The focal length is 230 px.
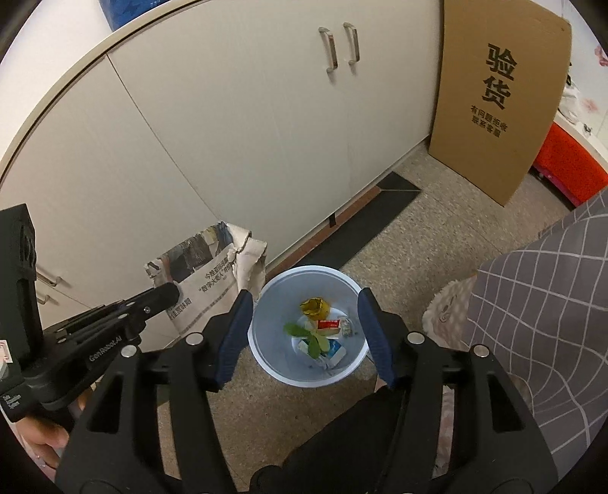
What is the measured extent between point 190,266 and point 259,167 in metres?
0.319

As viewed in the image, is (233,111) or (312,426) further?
(312,426)

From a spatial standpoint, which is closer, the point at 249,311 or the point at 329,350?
the point at 249,311

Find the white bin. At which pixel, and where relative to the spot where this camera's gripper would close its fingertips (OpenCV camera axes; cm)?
(266, 353), offset (-8.2, 21.5, 31.5)

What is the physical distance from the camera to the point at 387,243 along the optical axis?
76.1cm

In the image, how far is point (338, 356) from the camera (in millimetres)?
566

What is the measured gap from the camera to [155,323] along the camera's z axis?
0.535 m

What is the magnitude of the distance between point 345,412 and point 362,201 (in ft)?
2.299

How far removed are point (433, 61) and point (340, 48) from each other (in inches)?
18.71

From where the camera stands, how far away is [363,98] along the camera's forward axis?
50.9cm

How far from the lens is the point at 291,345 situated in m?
0.597

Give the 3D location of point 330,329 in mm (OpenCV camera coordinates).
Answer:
(68, 261, 607)

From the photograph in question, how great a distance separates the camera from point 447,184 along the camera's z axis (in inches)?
32.72

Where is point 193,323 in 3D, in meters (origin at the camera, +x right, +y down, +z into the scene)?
(-0.101, 0.081, 0.184)

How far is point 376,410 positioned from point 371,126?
0.679 meters

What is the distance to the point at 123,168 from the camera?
0.272 metres

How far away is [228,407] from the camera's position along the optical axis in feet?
1.860

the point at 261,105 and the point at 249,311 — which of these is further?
the point at 261,105
